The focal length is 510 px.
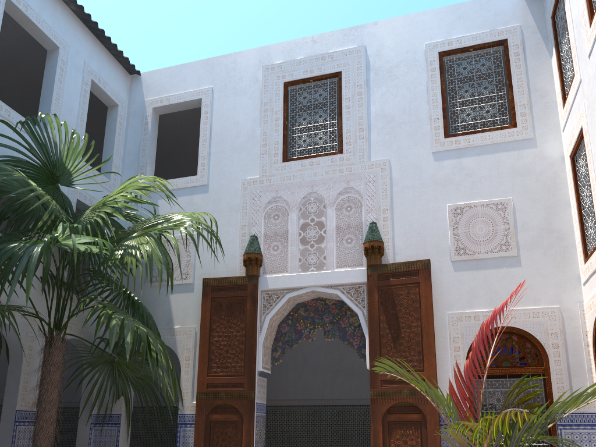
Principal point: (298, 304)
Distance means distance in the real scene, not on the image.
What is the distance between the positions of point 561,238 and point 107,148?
4.86 m

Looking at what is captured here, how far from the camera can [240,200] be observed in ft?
17.6

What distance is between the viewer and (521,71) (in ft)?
15.8

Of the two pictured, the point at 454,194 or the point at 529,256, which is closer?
the point at 529,256

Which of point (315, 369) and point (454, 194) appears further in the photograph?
point (315, 369)

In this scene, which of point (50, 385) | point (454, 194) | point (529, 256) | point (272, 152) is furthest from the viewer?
point (272, 152)

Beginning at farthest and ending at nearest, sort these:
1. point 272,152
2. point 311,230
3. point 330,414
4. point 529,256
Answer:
point 330,414 > point 272,152 > point 311,230 > point 529,256

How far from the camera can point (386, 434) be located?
4.32 metres

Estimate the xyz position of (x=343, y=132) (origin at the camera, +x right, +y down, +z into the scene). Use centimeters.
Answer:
(47, -175, 520)

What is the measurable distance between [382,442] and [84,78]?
479 centimetres

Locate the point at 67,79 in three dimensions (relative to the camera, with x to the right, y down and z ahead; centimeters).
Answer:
(-234, -229, 519)

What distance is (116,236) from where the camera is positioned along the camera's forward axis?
4.59 m

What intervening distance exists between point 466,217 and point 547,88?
4.68 feet

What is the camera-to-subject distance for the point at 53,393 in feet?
13.3

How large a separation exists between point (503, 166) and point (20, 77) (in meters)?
5.78

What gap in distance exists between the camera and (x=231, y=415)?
4.75m

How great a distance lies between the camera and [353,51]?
213 inches

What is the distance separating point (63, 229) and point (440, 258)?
10.2ft

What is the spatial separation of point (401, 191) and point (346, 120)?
1.01 metres

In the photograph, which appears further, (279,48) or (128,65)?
(128,65)

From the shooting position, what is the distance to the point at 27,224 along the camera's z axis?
13.7 feet

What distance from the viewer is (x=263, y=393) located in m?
4.99

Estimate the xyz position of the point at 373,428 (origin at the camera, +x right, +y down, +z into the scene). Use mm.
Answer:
(649, 1065, 4356)
